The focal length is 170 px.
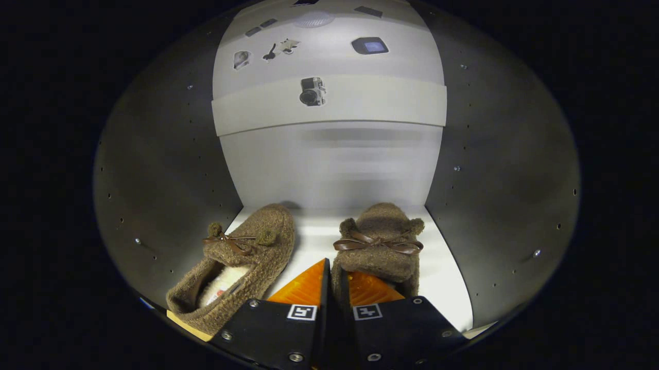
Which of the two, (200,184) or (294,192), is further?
(294,192)

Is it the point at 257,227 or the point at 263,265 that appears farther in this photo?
the point at 257,227

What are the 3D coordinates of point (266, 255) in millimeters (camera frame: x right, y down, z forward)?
(-62, 67, 134)

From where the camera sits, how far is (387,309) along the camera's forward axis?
0.188 feet

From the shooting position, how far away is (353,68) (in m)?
0.152

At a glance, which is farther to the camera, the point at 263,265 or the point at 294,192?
the point at 294,192

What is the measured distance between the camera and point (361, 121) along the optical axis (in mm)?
189

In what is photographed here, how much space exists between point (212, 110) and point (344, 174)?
0.235m

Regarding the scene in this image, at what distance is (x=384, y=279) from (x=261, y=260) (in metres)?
0.103

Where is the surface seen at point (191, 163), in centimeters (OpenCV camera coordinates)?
(-18.8, -4.3, 15.9)

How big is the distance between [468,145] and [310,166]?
0.205 meters

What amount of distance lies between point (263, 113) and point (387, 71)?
0.567ft

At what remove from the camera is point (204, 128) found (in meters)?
0.171

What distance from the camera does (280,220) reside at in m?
0.189

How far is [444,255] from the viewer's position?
16.8cm

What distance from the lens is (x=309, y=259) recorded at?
19.0 cm

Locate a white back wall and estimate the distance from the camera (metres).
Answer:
[332, 164], 0.226 metres

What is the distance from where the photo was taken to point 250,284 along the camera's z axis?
0.104m
